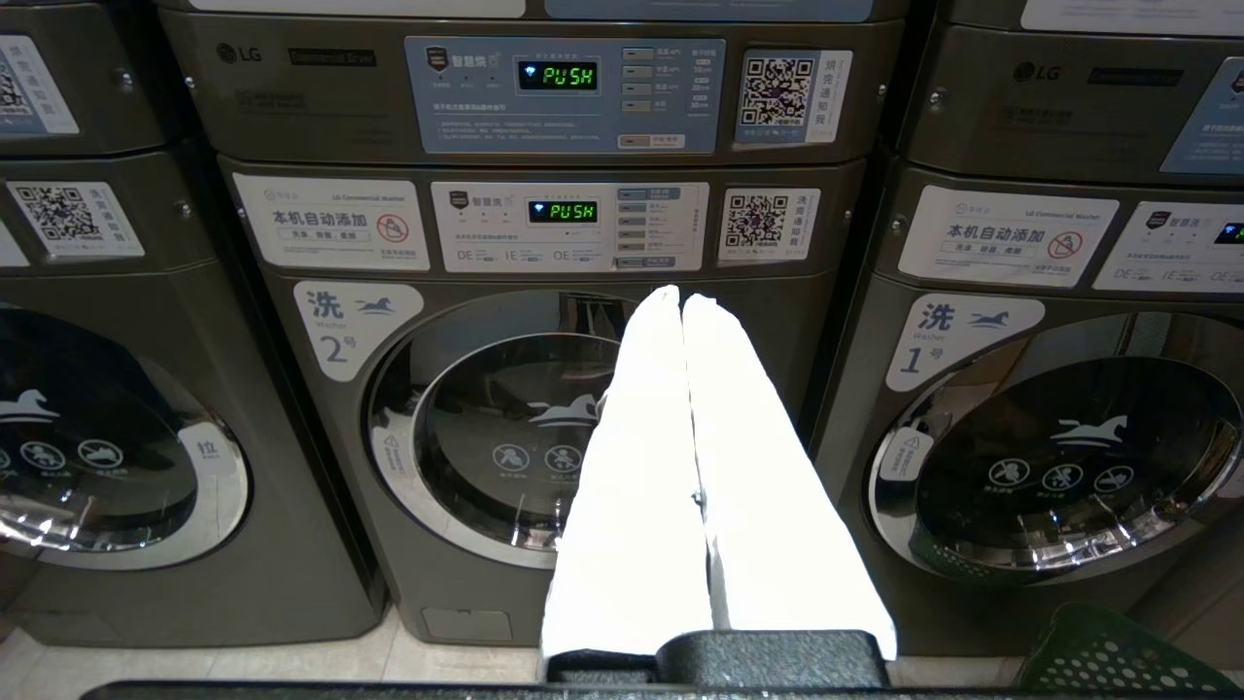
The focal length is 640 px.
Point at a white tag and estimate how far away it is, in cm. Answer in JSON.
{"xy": [986, 236], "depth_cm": 66.4}
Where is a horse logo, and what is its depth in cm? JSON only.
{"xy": [36, 414], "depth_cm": 84.2}
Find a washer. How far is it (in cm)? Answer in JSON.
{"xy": [1025, 448], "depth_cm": 86.2}
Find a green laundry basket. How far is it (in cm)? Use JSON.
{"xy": [1099, 652], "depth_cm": 103.2}
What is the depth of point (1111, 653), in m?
1.02
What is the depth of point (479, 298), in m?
0.72
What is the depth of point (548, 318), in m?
0.75
